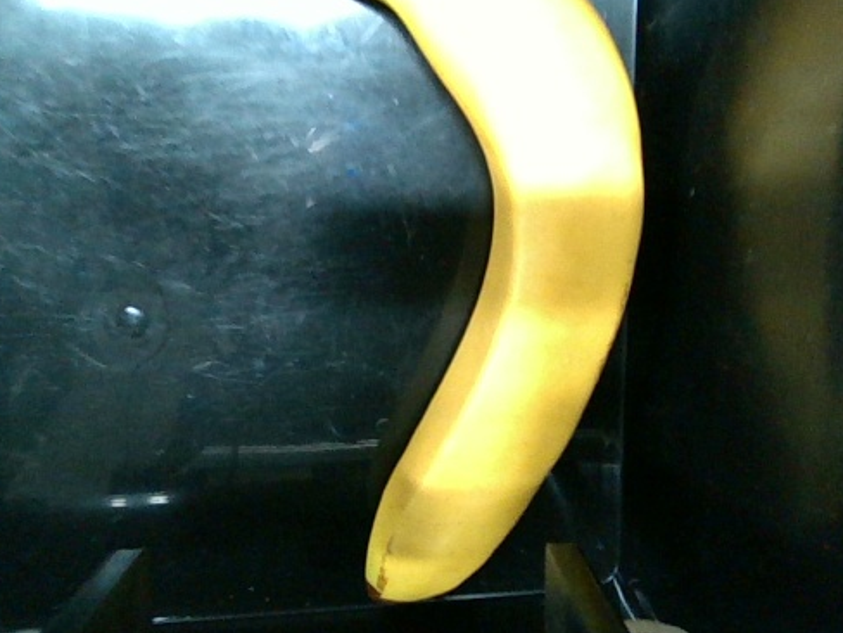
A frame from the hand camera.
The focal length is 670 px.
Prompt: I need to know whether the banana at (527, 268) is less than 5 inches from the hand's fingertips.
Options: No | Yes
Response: Yes

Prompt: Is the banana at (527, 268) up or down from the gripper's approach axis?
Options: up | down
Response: up

